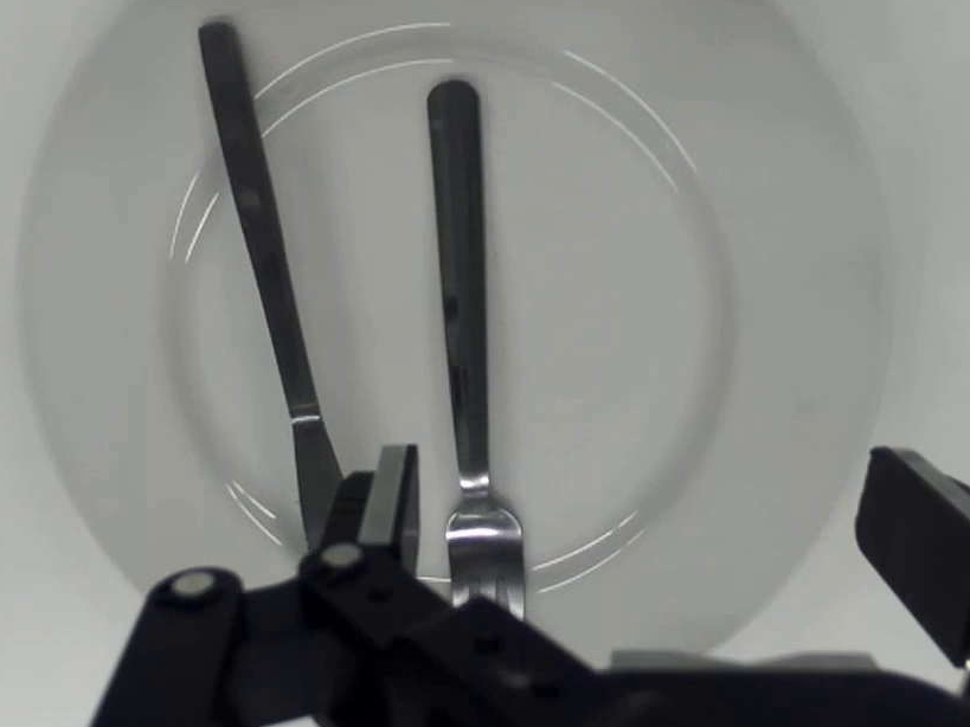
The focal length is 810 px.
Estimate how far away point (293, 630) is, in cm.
11.0
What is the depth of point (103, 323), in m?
0.249
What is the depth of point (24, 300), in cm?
24.3
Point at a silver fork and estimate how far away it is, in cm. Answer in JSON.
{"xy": [485, 539], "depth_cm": 26.2}
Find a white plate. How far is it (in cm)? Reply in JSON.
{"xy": [691, 314], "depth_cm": 24.7}
